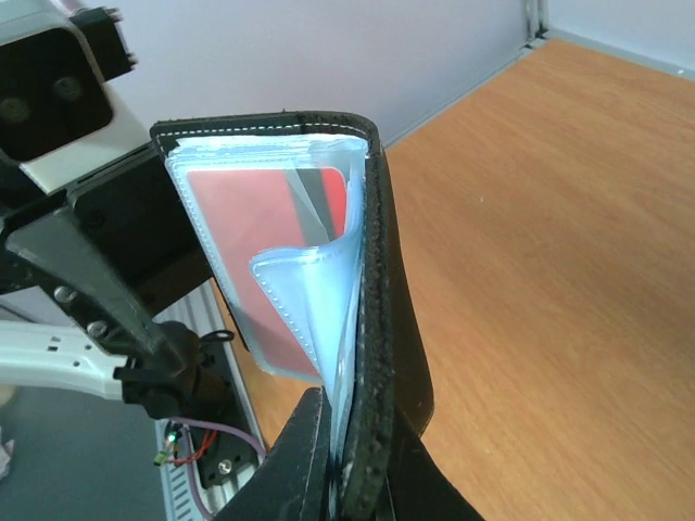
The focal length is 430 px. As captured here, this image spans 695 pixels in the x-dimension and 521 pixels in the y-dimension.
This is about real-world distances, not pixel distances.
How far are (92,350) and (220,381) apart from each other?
0.505 feet

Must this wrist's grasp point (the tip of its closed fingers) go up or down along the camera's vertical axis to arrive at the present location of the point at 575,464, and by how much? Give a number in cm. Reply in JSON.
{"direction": "down", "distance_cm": 14.3}

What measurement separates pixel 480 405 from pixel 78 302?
1.211 feet

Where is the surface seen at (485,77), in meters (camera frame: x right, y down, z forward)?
(0.262, -0.333, 0.786)

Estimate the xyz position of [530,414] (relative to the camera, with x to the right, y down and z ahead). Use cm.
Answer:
(17.5, 14.7, 39.8)

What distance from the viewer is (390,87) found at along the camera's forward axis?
2.386ft

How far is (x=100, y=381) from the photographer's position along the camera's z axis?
0.406 m

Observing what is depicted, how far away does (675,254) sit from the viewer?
1.412 feet

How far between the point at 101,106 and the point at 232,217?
3.29 inches

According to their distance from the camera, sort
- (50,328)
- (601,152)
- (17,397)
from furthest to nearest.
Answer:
1. (17,397)
2. (601,152)
3. (50,328)

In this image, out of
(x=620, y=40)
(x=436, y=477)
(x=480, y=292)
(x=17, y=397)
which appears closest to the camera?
(x=436, y=477)

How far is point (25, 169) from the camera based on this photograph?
0.167 metres

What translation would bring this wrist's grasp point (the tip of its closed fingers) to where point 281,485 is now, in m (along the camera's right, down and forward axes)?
(-0.009, -0.004, -0.041)

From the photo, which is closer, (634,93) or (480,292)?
(480,292)

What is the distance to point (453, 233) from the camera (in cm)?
55.5

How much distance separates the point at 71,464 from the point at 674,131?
2.901 ft

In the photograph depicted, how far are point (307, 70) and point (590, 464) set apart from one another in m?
0.606

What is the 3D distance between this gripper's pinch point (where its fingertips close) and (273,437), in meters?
0.433

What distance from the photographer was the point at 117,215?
0.581ft

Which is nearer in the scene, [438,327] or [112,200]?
[112,200]

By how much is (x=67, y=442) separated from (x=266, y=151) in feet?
2.194

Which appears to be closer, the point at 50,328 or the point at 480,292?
the point at 50,328

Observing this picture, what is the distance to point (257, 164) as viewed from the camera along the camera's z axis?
0.386ft

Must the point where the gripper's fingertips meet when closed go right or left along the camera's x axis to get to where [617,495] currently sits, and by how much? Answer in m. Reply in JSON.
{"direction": "right", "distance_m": 0.219}

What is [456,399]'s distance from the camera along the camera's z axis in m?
0.431

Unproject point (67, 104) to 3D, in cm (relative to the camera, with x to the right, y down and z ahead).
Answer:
(-10.2, -5.6, 15.6)

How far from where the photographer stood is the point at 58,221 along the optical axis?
158 mm
